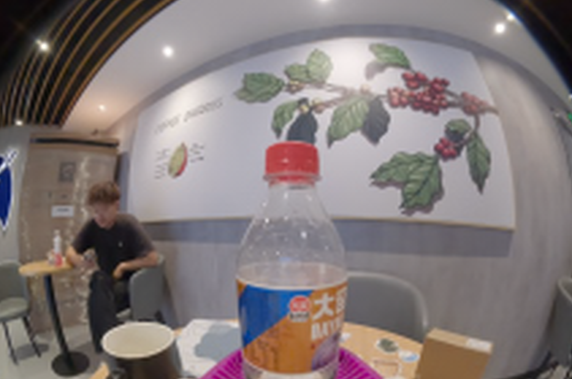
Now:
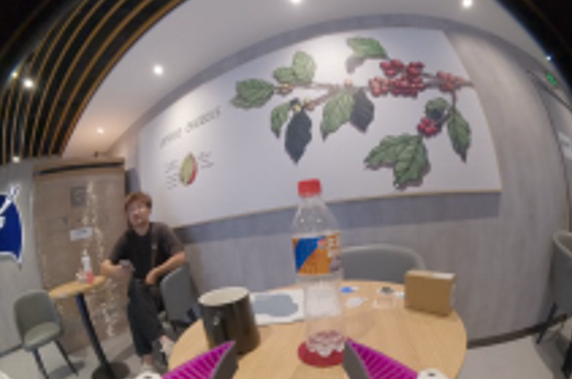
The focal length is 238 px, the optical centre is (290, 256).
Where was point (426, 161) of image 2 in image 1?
[440, 185]
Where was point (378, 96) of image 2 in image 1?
[395, 107]
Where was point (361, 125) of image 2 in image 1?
[373, 136]
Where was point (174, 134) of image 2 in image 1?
[172, 121]
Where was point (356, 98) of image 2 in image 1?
[371, 107]
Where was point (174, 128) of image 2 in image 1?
[173, 115]
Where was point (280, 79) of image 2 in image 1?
[291, 76]
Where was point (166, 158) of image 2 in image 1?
[159, 145]
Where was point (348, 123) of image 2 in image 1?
[358, 131]
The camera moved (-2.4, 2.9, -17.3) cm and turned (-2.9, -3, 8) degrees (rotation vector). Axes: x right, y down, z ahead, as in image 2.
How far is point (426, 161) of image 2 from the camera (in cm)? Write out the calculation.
In image 1: (440, 185)
Lens distortion: too large to triangulate
Estimated depth: about 106.3 cm
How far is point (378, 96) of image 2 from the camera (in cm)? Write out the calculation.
In image 1: (395, 107)
Lens distortion: too large to triangulate
Estimated depth: about 106.1 cm
